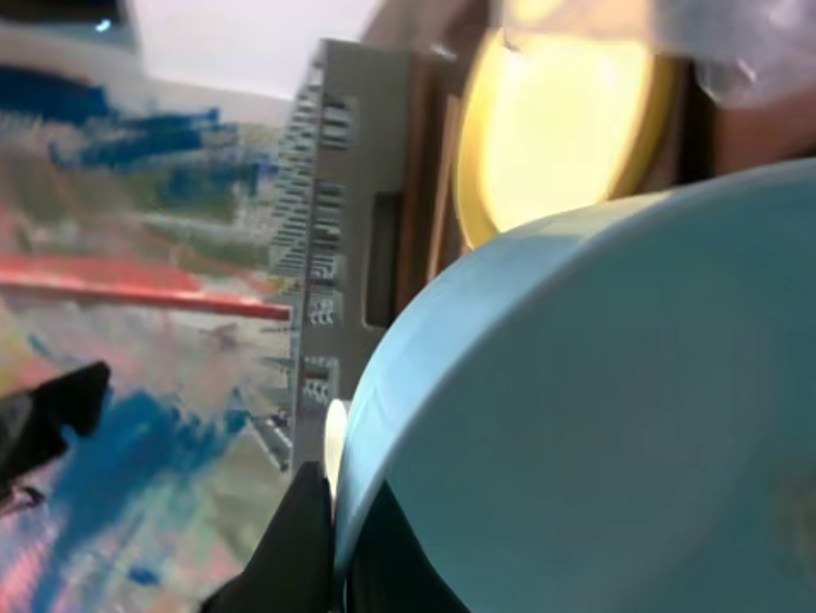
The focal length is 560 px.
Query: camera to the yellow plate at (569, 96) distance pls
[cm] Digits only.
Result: 31.4
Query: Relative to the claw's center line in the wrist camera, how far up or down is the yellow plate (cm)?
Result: up by 4.9
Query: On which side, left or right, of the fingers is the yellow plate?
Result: right
